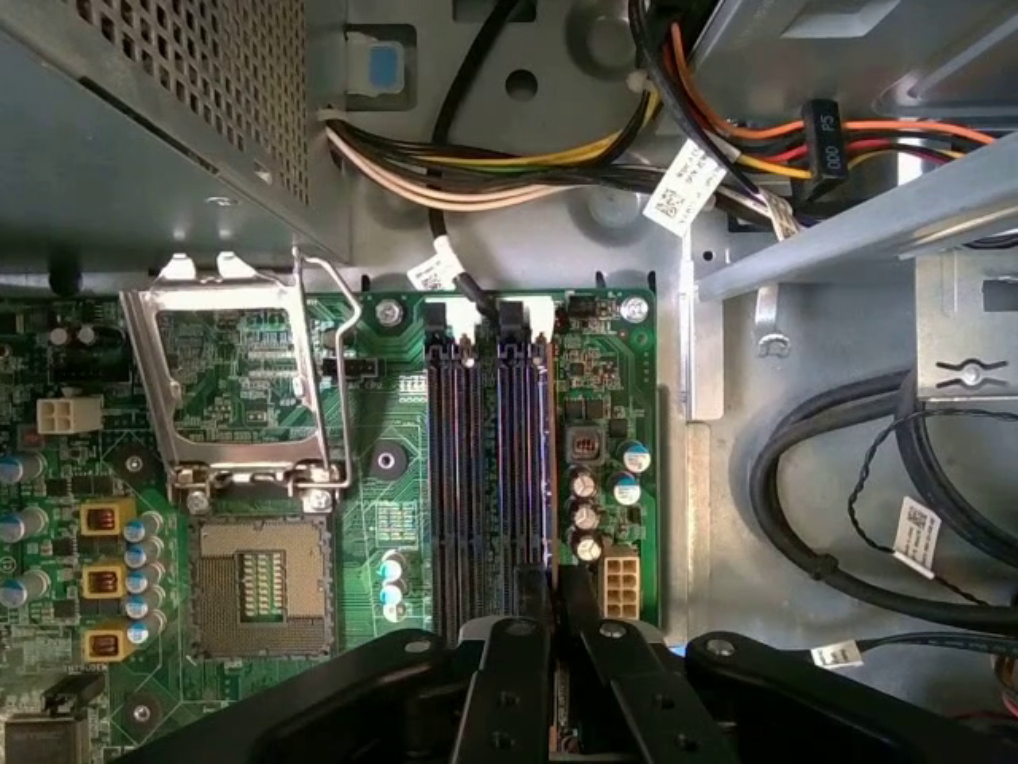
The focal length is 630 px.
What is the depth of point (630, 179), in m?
0.181
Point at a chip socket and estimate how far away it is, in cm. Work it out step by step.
Position in the image: (260, 572)
Edge pixels: (193, 587), (330, 587)
Size in pixels = 330 - 193 = 137 px
Real size: about 4.0 cm
Distance from the camera = focal length * real size / size in pixels = 630 * 4.0 / 137 = 18.4 cm
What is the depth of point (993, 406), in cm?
14.5
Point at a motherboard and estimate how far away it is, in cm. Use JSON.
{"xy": [500, 444], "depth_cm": 17.8}
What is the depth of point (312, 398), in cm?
16.7
